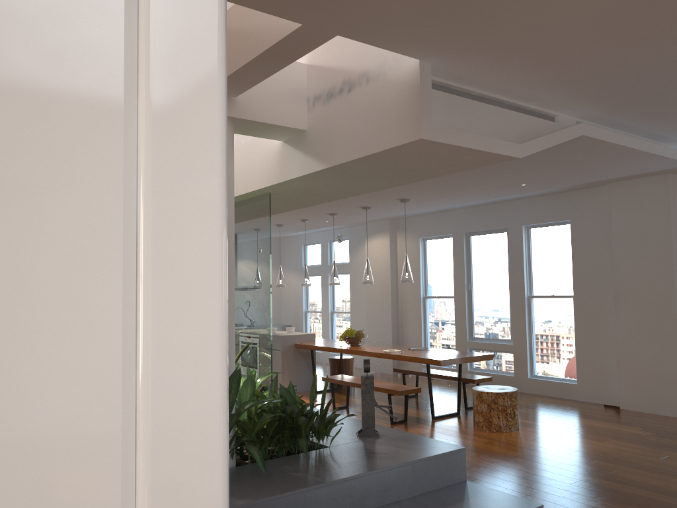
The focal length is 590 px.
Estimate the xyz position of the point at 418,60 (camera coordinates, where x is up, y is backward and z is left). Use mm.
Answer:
(1067, -3234, -443)

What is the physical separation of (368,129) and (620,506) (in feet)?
9.68

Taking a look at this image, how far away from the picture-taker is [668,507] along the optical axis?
3.83m

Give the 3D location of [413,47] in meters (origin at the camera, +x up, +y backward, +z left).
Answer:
(1.08, -3.07, -0.39)

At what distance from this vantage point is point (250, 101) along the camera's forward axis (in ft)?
12.7

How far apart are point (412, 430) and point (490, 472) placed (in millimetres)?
1518

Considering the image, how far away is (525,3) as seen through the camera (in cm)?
262

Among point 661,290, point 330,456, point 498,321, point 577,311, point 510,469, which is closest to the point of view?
point 330,456

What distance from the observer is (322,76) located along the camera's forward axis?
398 centimetres

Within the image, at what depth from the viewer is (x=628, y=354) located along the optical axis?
690 centimetres

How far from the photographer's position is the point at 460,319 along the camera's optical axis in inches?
360

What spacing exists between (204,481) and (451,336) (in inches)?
373

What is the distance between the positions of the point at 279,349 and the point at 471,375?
9.08 feet

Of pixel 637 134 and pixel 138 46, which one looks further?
pixel 637 134

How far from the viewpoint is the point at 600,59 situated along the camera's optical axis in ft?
10.7

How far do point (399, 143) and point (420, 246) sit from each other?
6690mm

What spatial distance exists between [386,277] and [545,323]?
3122mm

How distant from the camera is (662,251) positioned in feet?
21.7

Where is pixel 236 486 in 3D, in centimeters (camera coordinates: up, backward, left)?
(-129, -326, 57)

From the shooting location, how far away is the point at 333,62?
153 inches

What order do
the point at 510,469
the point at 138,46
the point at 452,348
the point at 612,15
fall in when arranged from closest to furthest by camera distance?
the point at 138,46
the point at 612,15
the point at 510,469
the point at 452,348

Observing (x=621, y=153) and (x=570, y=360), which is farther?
(x=570, y=360)
